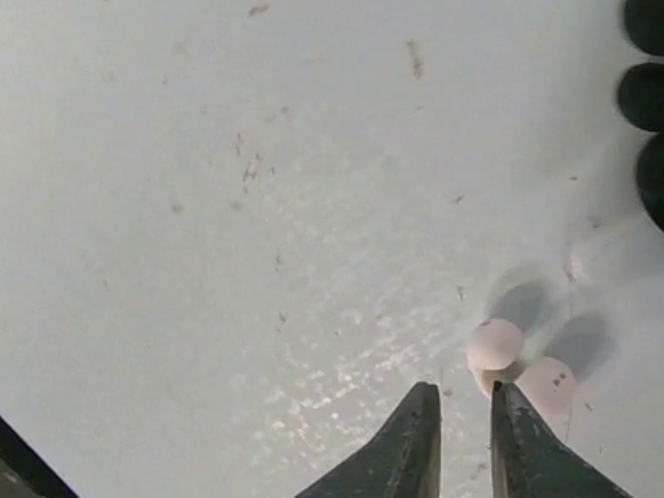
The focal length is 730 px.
### How far away does the spot at pixel x=87, y=362 sit from the point where this was shot? Answer in a sentence.
The camera sees the spot at pixel x=87, y=362 at a depth of 263 millimeters.

### Need depth of the spot at pixel x=98, y=400 from the camera. Answer in a sentence.
The estimated depth of the spot at pixel x=98, y=400 from the camera is 271 millimeters.

### Camera distance of the spot at pixel x=653, y=340? Answer in a sentence.
In camera coordinates, the spot at pixel x=653, y=340 has a depth of 149 millimeters.

### How far does the spot at pixel x=98, y=400 sit from the spot at pixel x=87, y=362? Answer in a sentence.
The direct distance between the spot at pixel x=87, y=362 and the spot at pixel x=98, y=400 works out to 17 millimeters.

